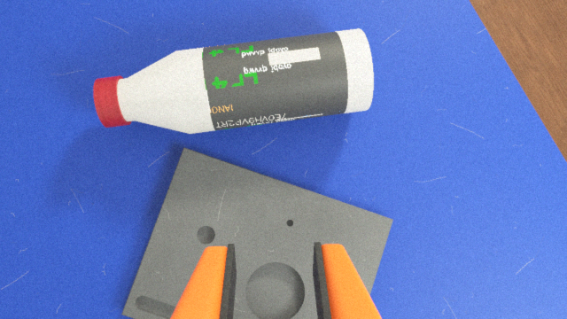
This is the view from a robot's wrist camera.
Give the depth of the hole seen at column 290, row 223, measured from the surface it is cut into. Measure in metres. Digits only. 0.003
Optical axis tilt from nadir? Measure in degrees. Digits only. 6
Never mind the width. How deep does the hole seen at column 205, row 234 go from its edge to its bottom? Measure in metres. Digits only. 0.004
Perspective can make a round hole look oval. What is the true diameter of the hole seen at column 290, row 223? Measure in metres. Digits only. 0.004
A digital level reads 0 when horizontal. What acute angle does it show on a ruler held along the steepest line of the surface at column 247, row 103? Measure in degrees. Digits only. 40
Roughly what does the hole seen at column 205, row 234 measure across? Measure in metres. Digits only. 0.012
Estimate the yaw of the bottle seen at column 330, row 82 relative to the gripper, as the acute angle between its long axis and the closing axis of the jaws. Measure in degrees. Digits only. 7
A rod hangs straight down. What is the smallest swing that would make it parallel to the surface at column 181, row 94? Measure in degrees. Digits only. 72
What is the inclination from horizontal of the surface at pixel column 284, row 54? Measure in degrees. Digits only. 19
